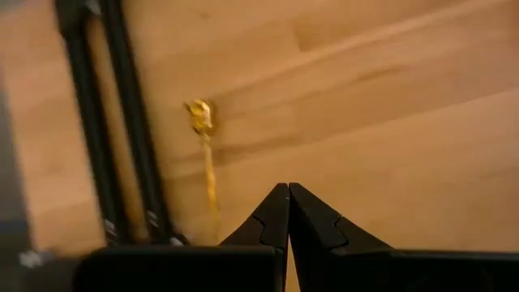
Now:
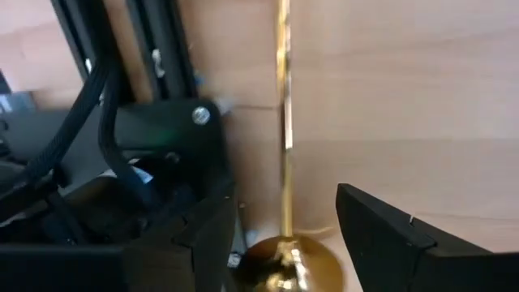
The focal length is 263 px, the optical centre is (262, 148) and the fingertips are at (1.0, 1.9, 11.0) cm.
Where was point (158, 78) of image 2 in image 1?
[154, 227]
